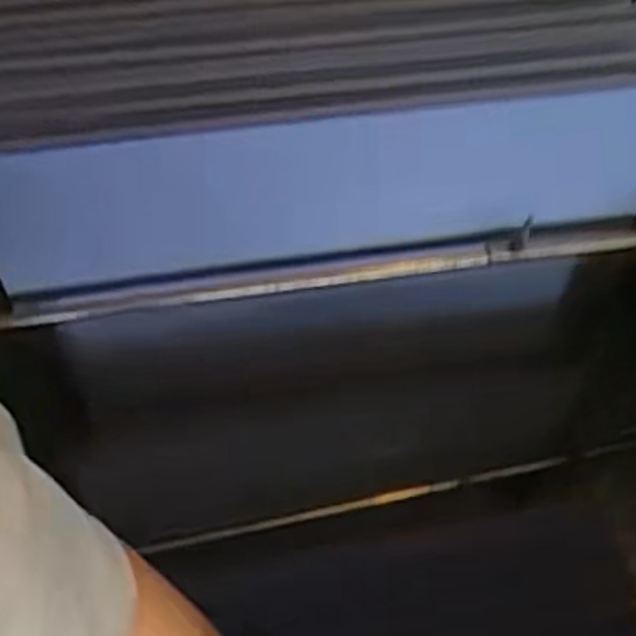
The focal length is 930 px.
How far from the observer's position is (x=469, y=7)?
0.708 meters

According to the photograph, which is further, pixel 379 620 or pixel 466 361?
pixel 466 361

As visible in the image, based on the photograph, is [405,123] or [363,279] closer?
[405,123]

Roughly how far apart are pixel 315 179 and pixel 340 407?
11.54 inches

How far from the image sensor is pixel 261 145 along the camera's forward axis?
0.647 m

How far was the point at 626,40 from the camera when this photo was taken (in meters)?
0.692

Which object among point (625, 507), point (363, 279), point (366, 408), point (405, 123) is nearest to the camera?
point (405, 123)

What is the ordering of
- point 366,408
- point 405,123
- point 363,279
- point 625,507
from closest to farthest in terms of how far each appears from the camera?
1. point 405,123
2. point 363,279
3. point 625,507
4. point 366,408

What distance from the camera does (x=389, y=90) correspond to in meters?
0.643

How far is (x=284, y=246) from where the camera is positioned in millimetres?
725

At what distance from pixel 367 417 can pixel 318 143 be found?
1.141ft

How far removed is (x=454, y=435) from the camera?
0.947 m

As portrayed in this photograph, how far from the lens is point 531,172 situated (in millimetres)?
704

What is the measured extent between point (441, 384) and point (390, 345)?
85 mm

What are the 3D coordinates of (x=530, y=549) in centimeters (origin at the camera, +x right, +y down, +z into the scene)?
(18.3, 19.9, 78.0)

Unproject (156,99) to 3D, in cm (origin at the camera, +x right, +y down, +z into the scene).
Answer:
(-10.7, -14.5, 63.1)

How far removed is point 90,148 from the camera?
61.0 cm

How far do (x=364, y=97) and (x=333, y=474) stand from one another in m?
0.442

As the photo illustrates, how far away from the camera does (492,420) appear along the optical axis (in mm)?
942

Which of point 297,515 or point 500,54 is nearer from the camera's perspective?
point 500,54

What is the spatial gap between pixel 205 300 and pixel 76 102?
0.545ft

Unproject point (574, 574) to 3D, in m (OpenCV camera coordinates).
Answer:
(0.217, 0.217, 0.766)

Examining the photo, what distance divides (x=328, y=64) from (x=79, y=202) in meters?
0.201
